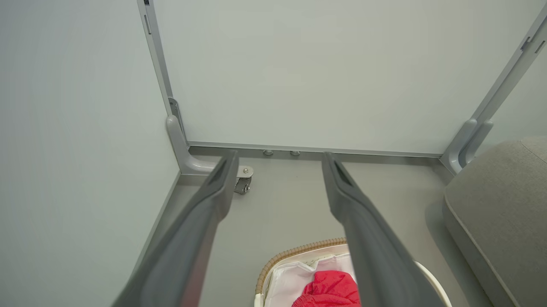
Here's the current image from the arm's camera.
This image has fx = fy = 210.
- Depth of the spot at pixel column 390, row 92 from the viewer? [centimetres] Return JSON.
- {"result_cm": 59.7}
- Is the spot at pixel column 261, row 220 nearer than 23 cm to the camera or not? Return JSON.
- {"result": false}
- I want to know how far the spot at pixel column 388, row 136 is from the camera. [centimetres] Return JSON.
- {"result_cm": 69.7}
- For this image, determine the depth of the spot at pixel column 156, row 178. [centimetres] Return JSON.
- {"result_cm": 45.7}
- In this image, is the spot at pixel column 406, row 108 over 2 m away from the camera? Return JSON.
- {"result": false}
